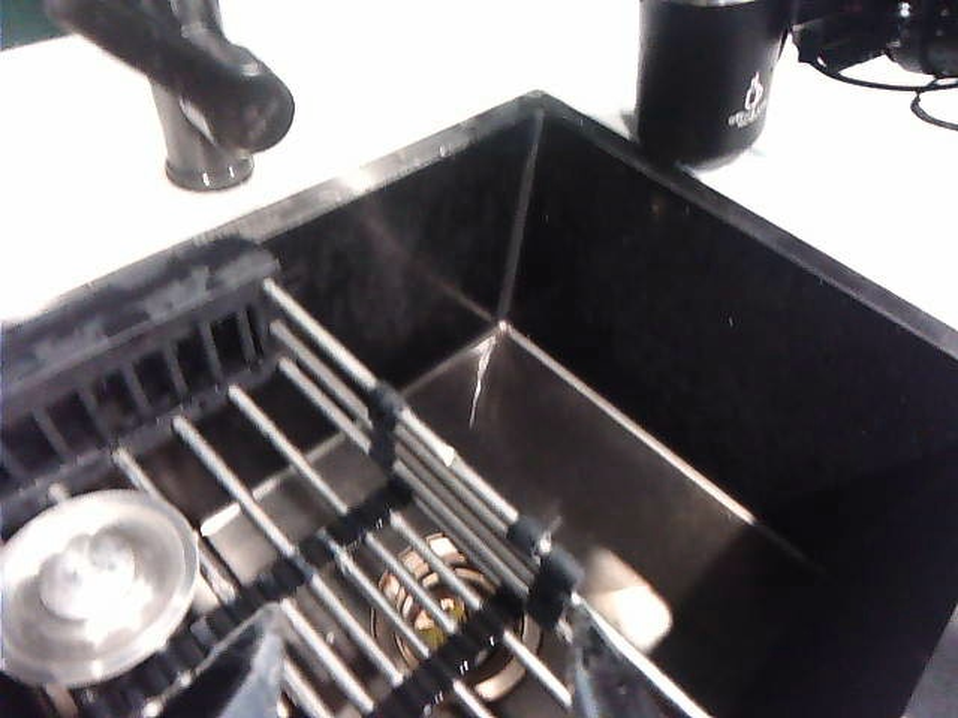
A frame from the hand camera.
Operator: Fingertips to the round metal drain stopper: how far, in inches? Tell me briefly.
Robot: My estimate: 10.0 inches.
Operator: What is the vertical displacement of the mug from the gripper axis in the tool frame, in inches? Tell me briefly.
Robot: Approximately 1.2 inches up.
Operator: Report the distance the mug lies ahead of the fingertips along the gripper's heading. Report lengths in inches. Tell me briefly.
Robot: Looks like 14.7 inches.
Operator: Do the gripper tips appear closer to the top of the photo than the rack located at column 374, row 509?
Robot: No.
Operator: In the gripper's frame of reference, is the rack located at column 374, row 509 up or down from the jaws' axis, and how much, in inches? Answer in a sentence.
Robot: Move the gripper 6.0 inches down.
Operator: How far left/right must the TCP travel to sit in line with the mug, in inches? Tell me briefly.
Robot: Roughly 5.3 inches right for the mug.
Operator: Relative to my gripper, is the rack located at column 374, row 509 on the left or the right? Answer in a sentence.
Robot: I'm going with left.
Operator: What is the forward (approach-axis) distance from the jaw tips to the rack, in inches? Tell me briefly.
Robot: 7.8 inches in the pointing direction.
